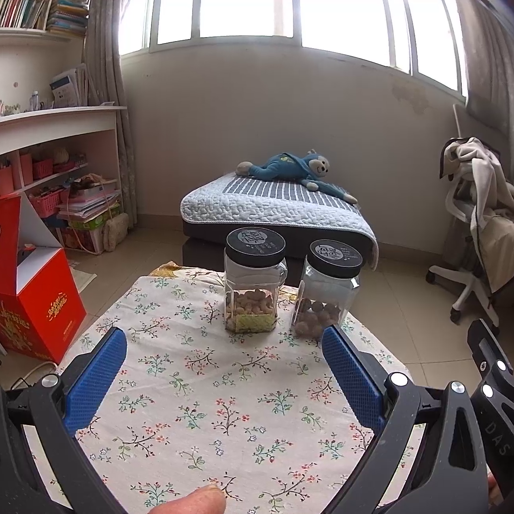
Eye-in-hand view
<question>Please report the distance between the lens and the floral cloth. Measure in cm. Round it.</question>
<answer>roughly 30 cm</answer>
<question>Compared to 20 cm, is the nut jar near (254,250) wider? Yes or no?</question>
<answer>no</answer>
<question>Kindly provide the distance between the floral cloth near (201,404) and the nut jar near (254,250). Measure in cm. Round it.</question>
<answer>roughly 23 cm</answer>
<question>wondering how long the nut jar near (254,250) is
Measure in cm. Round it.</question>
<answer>roughly 18 cm</answer>
